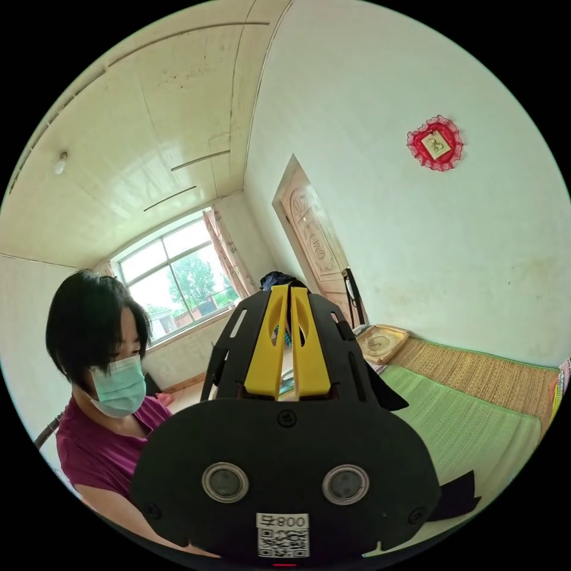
[INFO] the point at <242, 215> depth value: 2.34 m
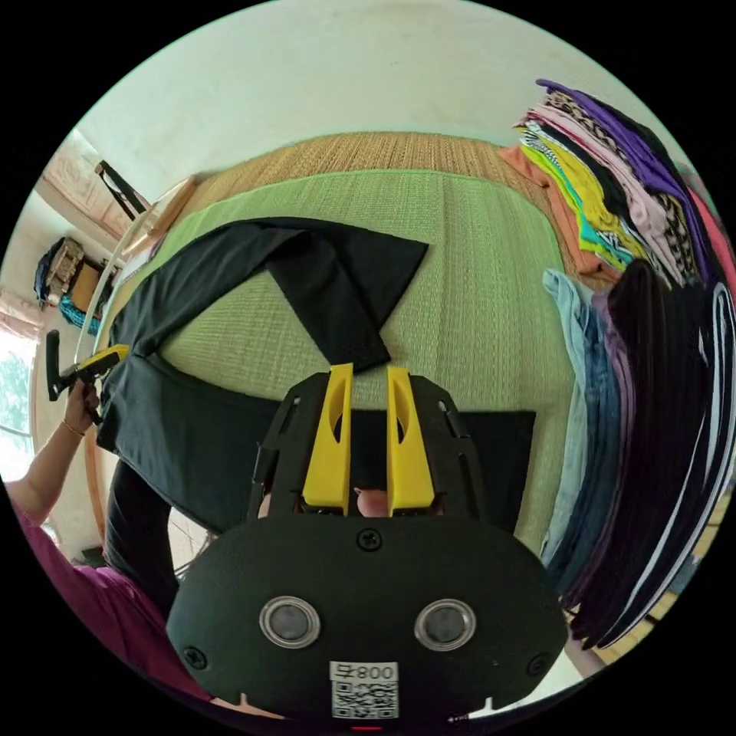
[INFO] the point at <343, 342> depth value: 0.30 m
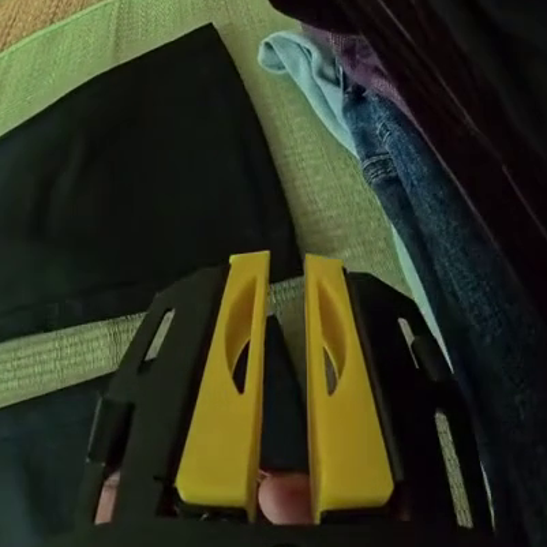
[INFO] the point at <191, 67> depth value: 0.38 m
